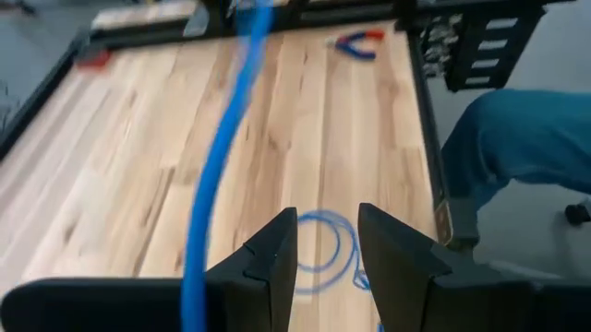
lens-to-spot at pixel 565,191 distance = 104.8 cm
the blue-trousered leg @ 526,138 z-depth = 48.4 cm
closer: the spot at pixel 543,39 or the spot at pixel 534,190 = The spot at pixel 534,190
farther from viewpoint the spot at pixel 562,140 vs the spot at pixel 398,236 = The spot at pixel 562,140
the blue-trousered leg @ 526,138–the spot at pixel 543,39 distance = 139.9 cm
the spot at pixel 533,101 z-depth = 48.3 cm
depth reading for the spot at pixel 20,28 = 237.5 cm
